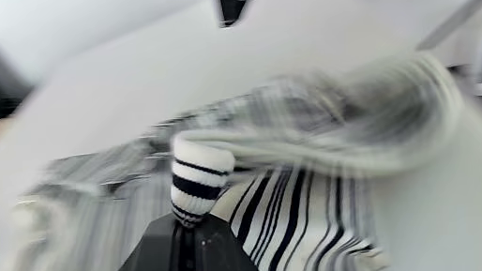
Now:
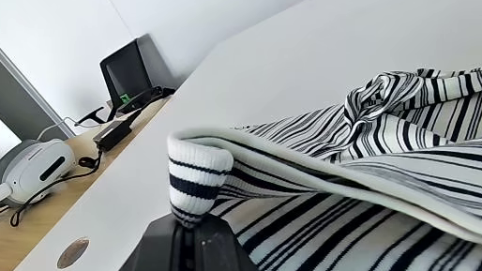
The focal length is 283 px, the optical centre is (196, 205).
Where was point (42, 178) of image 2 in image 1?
out of view
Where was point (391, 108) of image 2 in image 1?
hidden
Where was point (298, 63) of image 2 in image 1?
[133, 91]
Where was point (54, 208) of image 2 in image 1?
out of view
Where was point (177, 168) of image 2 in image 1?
on the gripper
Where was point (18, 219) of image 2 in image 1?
out of view
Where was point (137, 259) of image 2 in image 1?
on the gripper
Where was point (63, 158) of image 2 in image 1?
out of view
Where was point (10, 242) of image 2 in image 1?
out of view
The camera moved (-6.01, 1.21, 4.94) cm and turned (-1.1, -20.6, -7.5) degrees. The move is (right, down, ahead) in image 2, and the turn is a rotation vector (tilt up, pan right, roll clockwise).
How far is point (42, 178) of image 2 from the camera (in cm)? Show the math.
In image 1: out of view, so can't triangulate
Depth ≈ 57.8 cm
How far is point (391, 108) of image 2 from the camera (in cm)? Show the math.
In image 1: hidden, so can't triangulate
Depth ≈ 22.9 cm
